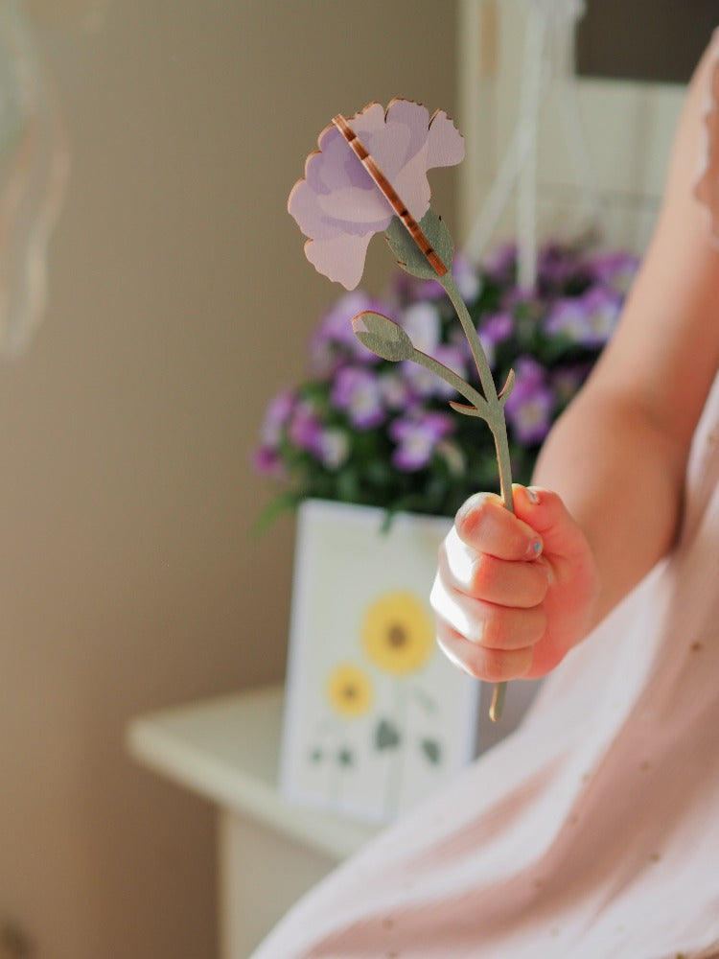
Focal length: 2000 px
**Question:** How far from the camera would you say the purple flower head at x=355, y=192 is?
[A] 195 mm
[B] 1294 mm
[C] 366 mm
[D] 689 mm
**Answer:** D

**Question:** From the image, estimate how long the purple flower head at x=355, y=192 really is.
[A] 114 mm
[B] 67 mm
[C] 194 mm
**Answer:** B

